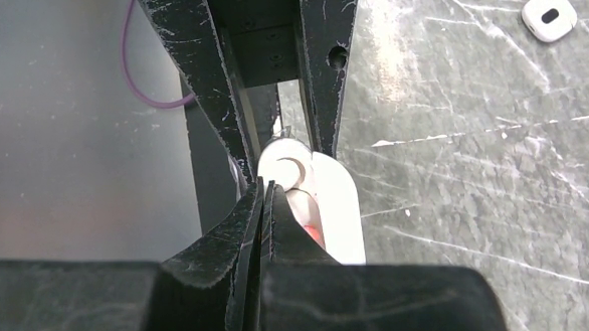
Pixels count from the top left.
The small white case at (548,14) - right of the hand or not?
(1) No (2) Yes
(2)
would 200 mm of forward travel leave the gripper short of the small white case
(1) Yes (2) No
(1)
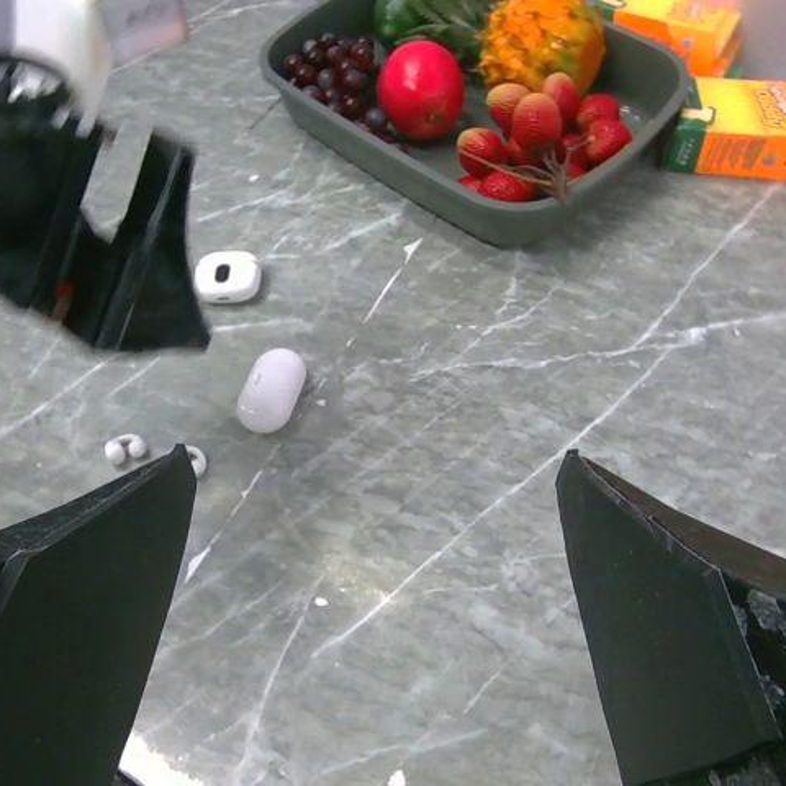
The white oval charging case at (269,397) - right of the hand or not?
(1) Yes (2) No
(2)
would 500 mm of forward travel leave the gripper short of the white oval charging case at (269,397)
(1) Yes (2) No
(2)
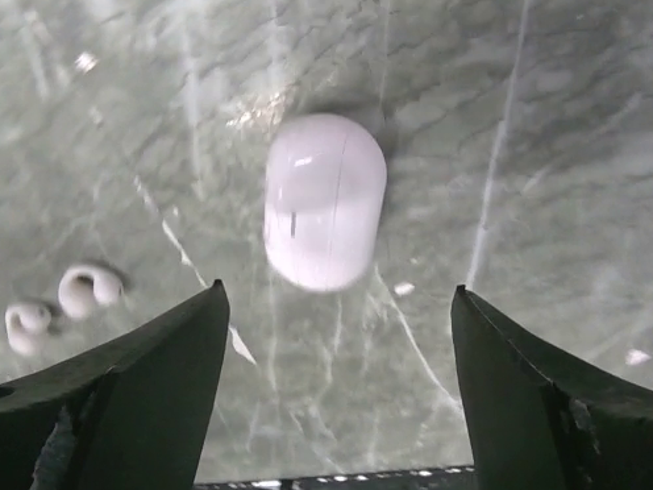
The earbud at (90,287) - right of the hand or not?
(1) No (2) Yes
(1)
would 20 mm of forward travel leave the gripper short of the earbud at (90,287)
(1) Yes (2) No
(1)
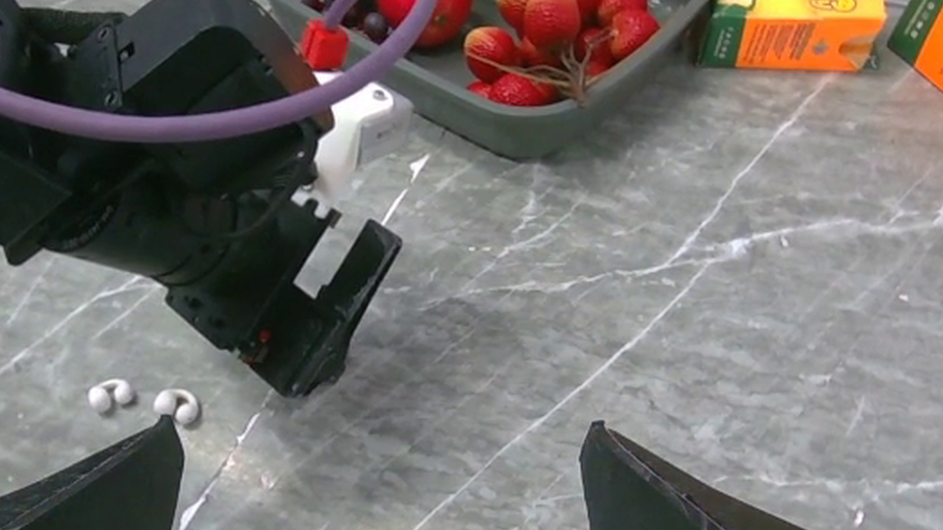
The earbud at (175,402) - right of the hand or not?
(1) No (2) Yes
(1)
would 110 mm of forward travel leave the gripper short of the earbud at (175,402)
(1) No (2) Yes
(2)
